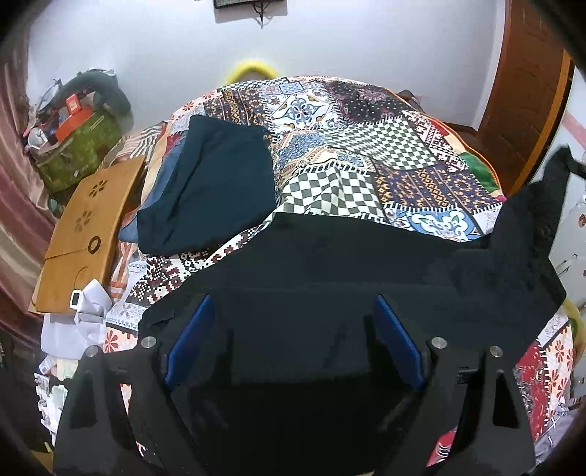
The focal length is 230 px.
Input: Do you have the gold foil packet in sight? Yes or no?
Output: no
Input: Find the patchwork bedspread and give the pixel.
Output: <366, 147>
